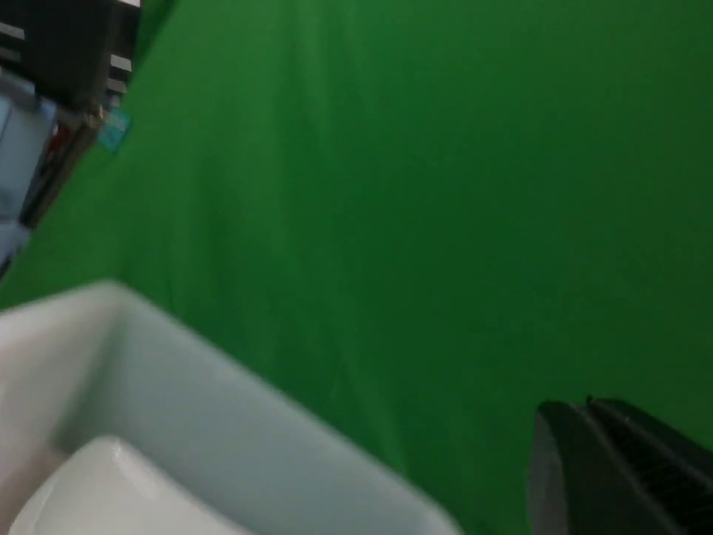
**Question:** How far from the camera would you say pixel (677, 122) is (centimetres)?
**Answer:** Looks like 67.9 centimetres.

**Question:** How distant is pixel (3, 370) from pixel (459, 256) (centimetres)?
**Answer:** About 42.4 centimetres apart.

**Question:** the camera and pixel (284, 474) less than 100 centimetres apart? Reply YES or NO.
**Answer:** YES

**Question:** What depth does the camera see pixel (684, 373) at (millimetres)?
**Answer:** Around 700 millimetres.

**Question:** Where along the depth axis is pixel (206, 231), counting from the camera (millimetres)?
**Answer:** I'd say 637 millimetres.

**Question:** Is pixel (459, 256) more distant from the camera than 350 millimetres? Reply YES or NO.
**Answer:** YES

